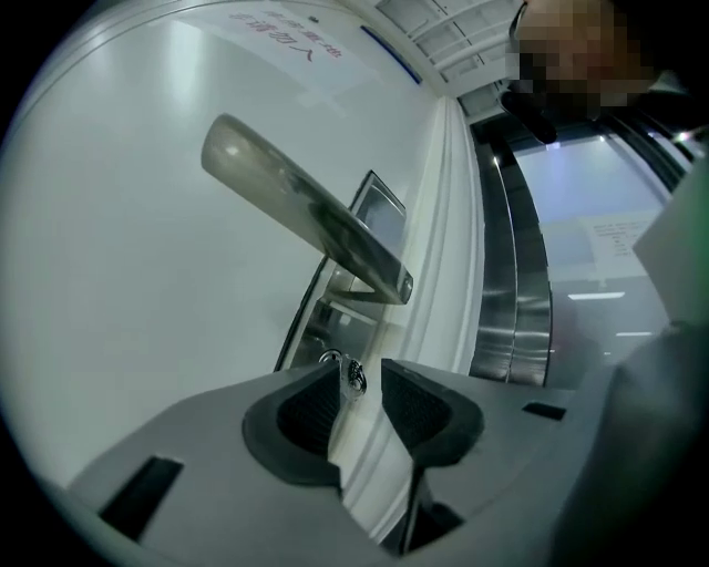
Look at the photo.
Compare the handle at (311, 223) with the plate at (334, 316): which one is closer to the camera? The handle
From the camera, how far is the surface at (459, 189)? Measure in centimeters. 24.9 centimeters
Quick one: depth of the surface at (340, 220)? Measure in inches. 2.7 inches
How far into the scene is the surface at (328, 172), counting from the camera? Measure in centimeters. 13.7 centimeters
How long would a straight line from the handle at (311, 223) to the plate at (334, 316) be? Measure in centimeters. 8.1 centimeters
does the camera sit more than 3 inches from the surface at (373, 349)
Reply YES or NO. YES
